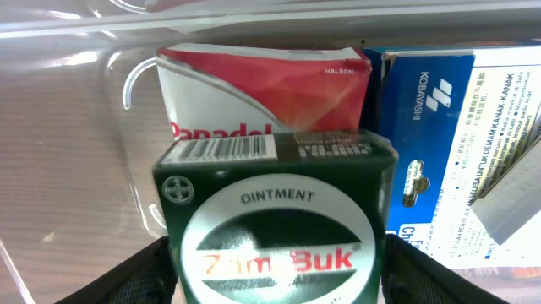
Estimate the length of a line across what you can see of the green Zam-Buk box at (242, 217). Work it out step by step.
Physical size ≈ 6.1 cm
Edges: (165, 217), (385, 217)
Apparent size = 385 − 165 = 220 px
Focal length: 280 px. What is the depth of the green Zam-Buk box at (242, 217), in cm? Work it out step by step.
Distance from the camera = focal length × physical size / apparent size = 280 × 6.1 / 220 = 7.8 cm
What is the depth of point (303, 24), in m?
0.12
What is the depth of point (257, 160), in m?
0.07
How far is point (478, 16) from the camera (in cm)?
11.2
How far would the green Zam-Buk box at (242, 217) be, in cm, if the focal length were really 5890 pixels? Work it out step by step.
Distance from the camera = focal length × physical size / apparent size = 5890 × 6.1 / 220 = 163.3 cm
